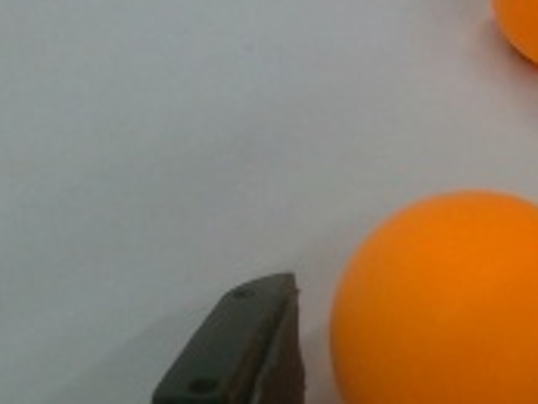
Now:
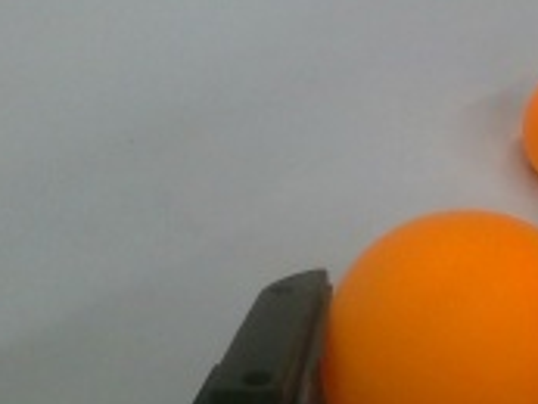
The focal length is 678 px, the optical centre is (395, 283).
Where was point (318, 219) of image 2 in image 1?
[214, 146]
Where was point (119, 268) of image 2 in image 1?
out of view
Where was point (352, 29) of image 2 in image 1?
out of view
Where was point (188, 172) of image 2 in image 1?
[29, 106]
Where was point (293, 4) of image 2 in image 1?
out of view
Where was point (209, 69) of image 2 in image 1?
out of view
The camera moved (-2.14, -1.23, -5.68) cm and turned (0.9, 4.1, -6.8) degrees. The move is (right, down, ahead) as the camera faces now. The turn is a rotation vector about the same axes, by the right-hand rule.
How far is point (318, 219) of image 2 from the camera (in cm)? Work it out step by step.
Match in image 1: (214, 146)
Lens distortion: small
With the camera's turn undone = (214, 146) rotated by (-0.9, -4.1, 6.8) degrees = (179, 131)
Parallax in x = 179 - 318 = -139 px
Pixels from centre = 179 - 395 = -216 px
Depth = (focal length · move right - pixels from centre · move ahead) / parallax = (678 · (-2.14) - (-216) · (-5.68)) / (-139) = (-1450.92 - 1226.88) / (-139) = -2677.8 / (-139) = 19.3 cm
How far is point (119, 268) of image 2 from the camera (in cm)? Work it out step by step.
Match in image 1: out of view, so can't triangulate
Depth ≈ 16.9 cm
